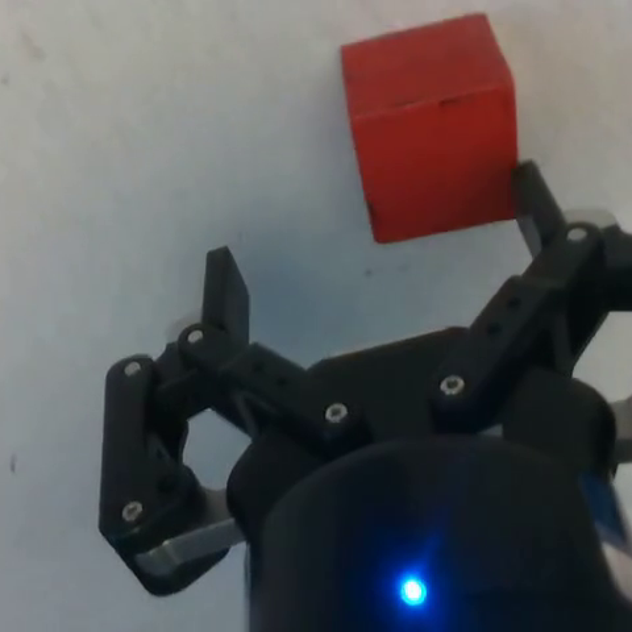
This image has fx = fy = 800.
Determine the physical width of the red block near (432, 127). roughly 4.7 cm
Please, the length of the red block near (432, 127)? roughly 6.8 cm
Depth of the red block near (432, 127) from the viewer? roughly 24.0 cm
